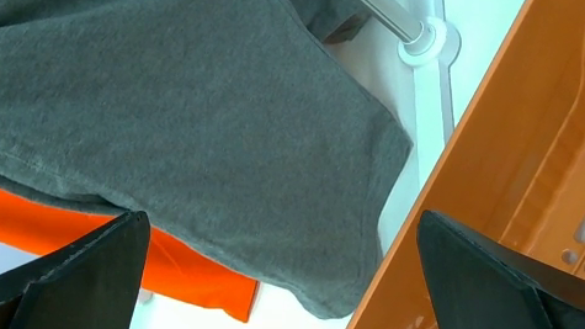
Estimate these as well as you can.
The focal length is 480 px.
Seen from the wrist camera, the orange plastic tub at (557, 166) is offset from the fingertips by 8 inches to the right.
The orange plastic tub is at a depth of 14 inches.
